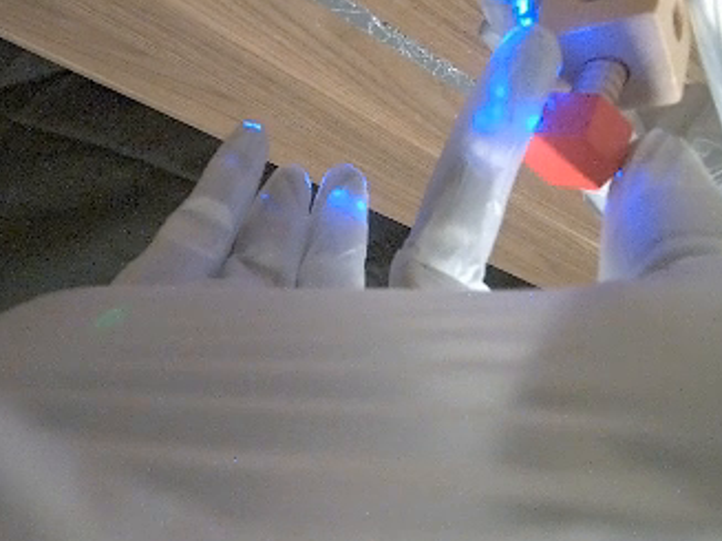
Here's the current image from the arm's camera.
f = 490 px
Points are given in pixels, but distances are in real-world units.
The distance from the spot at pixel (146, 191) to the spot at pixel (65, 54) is 13.1 centimetres.
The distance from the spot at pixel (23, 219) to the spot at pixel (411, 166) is 36.2 centimetres.
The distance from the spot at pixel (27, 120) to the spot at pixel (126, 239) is 13.1 centimetres.
